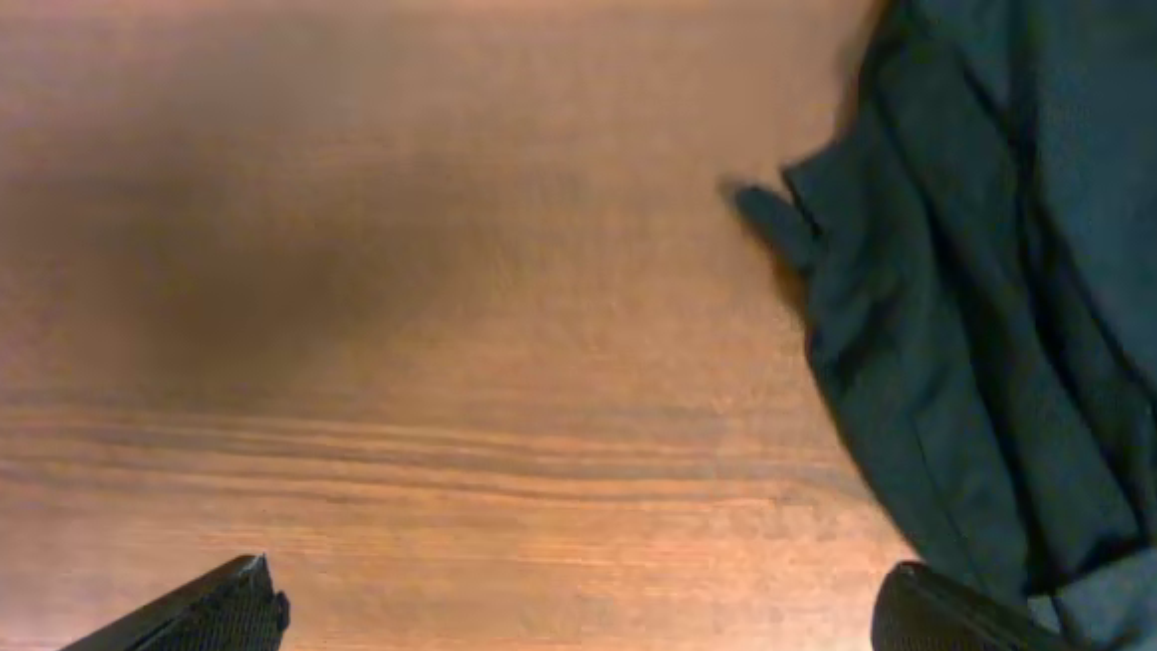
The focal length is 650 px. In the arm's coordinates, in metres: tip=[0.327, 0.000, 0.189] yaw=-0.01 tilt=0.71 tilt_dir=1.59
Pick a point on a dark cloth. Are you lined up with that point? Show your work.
Dark cloth: at (994, 229)
Going straight down, the gripper lands at: (589, 562)
Gap right in the picture ≈ 0.192 m
Gap up in the picture ≈ 0.149 m
Picture right, in the arm's axes = (cos(yaw), sin(yaw)) = (cos(-0.01), sin(-0.01)) = (1.000, -0.010)
Picture up, in the arm's axes = (-sin(yaw), cos(yaw)) = (0.010, 1.000)
Move = gap right × picture right + gap up × picture up = 0.192 × (1.000, -0.010) + 0.149 × (0.010, 1.000) = (0.193, 0.147) m
Goal = tip + move = (0.327, 0.000) + (0.193, 0.147) = (0.520, 0.147) m
Length of the move = √(0.193² + 0.147²) = 0.243 m
Lined up (within 0.02 m)? 0.243 ≥ 0.02, so no
